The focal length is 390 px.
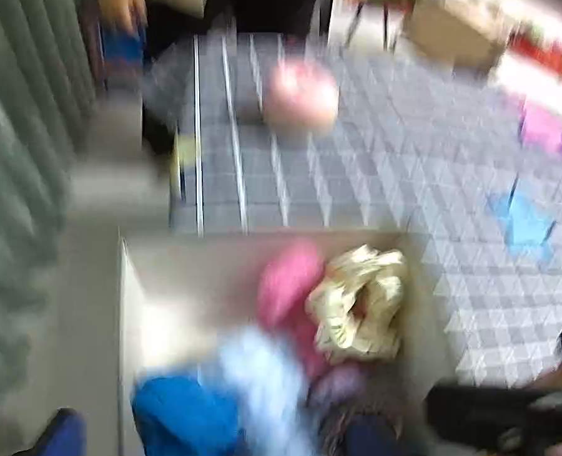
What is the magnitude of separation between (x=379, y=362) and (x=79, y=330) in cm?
78.8

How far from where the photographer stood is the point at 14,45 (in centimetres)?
68.6

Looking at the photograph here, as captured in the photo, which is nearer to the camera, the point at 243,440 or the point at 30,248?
the point at 243,440

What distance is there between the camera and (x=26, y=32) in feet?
2.378

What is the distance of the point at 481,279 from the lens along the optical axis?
0.374m

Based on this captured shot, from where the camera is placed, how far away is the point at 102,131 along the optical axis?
4.121 ft

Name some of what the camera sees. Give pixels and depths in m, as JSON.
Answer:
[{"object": "pink round toy", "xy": [302, 96], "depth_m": 0.410}, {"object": "checked tablecloth", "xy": [446, 186], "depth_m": 0.449}, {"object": "pink sponge", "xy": [286, 286], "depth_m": 0.259}]

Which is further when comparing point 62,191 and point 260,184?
point 62,191

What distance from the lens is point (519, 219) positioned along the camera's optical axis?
1.463ft

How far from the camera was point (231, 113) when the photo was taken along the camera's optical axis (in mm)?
467

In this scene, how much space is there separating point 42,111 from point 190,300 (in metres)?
0.891

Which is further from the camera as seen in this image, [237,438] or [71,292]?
[71,292]

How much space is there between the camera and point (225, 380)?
23.2cm

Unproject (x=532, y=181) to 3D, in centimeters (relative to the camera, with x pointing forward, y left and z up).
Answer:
(50.3, -39.2, 9.3)

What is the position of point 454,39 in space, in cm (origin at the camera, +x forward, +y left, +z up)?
(117.4, -64.4, 71.0)

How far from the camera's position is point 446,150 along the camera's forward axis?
496mm

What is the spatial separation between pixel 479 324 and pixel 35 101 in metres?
1.056

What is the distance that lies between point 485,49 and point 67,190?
1.449 meters
